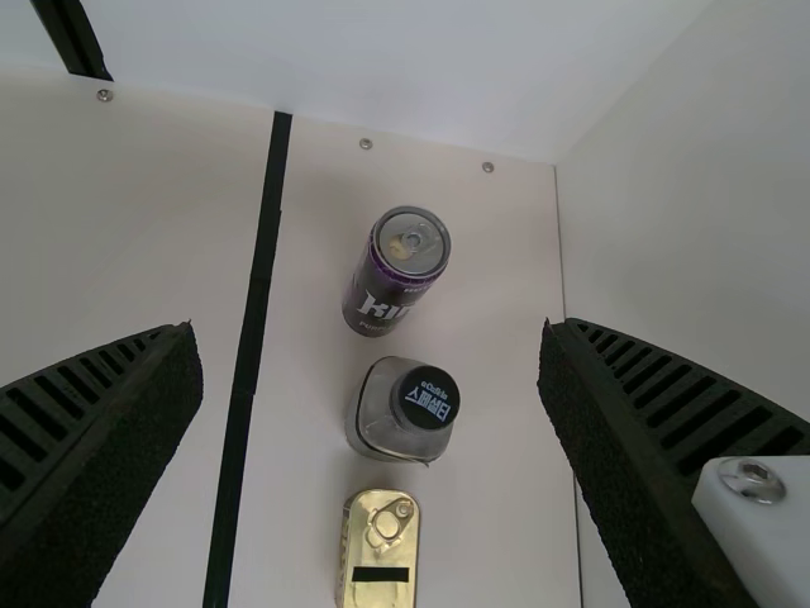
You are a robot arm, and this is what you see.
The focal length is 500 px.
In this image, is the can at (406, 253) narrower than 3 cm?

No

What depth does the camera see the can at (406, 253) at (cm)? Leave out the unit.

33.6

